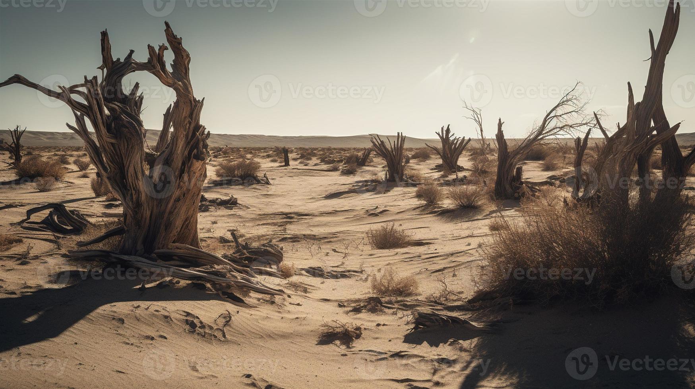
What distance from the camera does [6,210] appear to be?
7684 millimetres

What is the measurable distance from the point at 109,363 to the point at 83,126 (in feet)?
8.53

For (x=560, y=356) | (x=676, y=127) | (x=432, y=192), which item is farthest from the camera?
(x=432, y=192)

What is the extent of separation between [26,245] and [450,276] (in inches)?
207

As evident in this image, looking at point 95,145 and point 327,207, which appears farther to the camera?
point 327,207

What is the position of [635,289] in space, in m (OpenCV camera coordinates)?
(2.48, 0.82, 3.67)

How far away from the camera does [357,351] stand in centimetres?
371

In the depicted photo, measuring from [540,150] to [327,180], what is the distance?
1151 cm

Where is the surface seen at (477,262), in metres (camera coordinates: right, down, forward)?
(1.72, 0.90, 5.61)

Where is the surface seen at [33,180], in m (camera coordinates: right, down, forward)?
(-10.04, -0.44, 13.59)

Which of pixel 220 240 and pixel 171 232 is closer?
pixel 171 232

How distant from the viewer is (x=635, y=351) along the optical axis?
3186mm

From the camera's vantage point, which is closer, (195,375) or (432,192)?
(195,375)

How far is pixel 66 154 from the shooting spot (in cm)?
3319

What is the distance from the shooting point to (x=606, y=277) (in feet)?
12.2

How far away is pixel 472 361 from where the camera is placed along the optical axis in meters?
3.45

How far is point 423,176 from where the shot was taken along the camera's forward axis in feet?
59.3

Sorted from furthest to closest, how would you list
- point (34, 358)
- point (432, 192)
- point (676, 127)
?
point (432, 192), point (676, 127), point (34, 358)

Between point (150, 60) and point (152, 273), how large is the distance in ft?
7.42

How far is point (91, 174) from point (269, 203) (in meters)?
9.29

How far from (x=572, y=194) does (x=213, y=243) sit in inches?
263

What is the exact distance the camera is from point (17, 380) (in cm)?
248

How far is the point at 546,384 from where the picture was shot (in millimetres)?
2994
